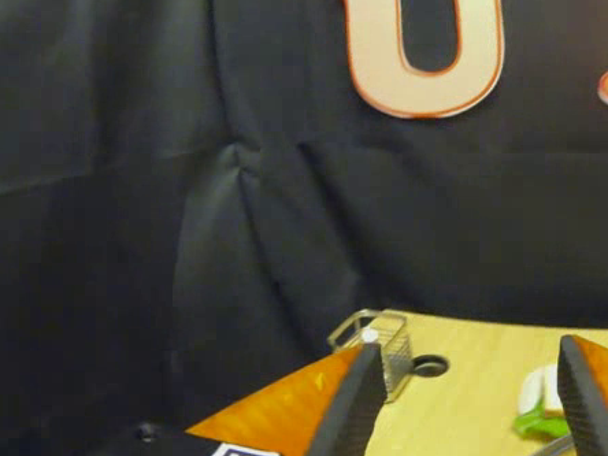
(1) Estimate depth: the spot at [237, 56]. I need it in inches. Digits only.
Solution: 29.7
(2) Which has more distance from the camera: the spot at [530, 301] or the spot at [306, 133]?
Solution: spot at [306, 133]
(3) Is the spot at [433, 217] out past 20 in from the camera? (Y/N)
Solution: Y
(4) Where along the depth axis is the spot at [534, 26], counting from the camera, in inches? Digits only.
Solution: 17.7
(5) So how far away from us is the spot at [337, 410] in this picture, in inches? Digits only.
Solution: 4.0
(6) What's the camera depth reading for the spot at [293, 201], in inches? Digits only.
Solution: 32.3
